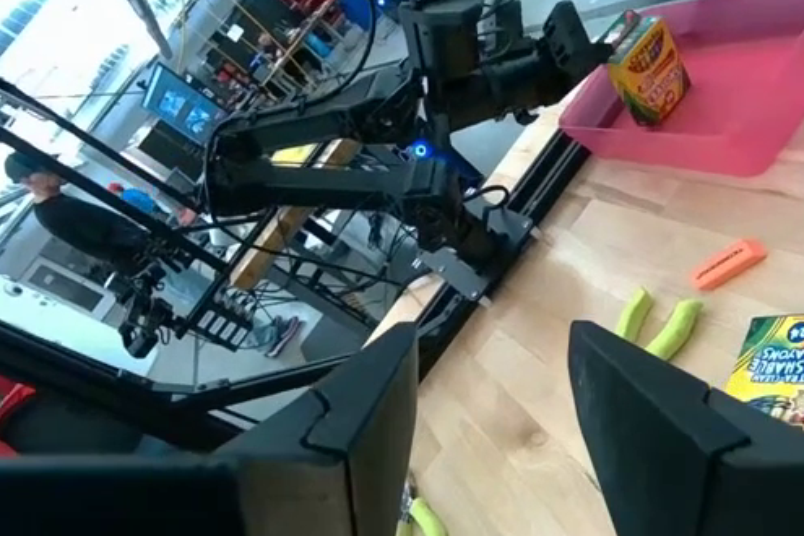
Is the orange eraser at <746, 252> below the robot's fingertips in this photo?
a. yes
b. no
b
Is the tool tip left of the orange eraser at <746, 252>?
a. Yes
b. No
a
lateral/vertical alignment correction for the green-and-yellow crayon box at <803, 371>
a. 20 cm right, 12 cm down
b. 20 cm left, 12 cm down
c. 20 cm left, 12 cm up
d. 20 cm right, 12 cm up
a
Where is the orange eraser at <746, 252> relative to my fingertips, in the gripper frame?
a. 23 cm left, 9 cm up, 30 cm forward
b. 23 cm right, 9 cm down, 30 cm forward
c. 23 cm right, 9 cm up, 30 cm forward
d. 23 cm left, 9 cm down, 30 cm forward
b
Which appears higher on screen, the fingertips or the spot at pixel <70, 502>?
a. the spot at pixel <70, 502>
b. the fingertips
b
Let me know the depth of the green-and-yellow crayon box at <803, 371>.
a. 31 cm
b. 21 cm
a
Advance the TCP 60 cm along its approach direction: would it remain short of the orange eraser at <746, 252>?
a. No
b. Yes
a
